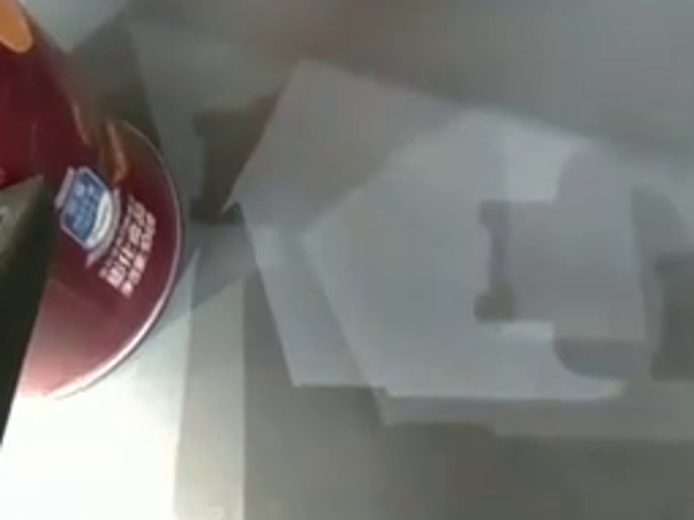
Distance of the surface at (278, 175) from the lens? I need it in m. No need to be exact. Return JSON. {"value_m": 0.20}
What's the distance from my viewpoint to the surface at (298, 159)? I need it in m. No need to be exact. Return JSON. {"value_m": 0.20}
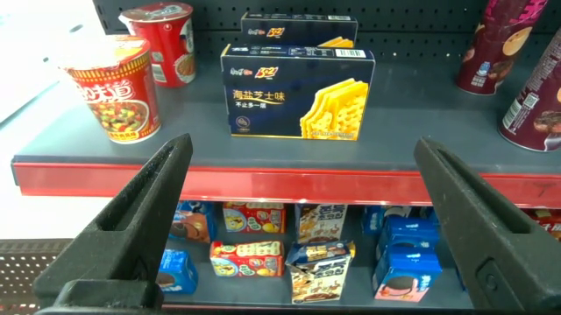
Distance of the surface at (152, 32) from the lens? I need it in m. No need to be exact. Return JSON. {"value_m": 0.38}
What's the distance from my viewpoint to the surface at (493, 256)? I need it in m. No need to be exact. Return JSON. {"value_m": 0.08}
